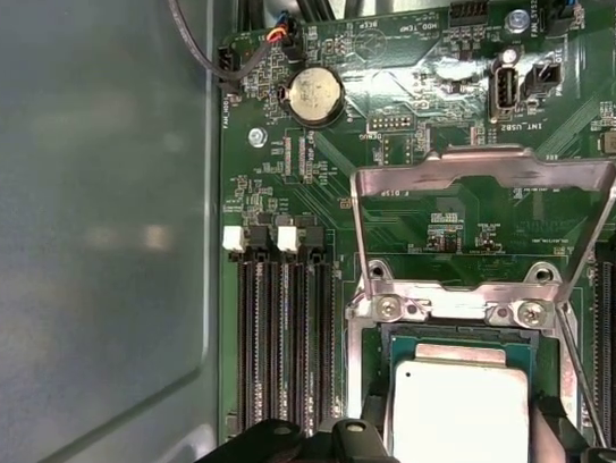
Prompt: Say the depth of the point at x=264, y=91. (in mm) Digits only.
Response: 155

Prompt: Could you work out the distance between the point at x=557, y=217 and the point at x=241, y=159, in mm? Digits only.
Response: 102

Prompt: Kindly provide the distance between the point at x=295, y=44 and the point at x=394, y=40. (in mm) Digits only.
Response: 32

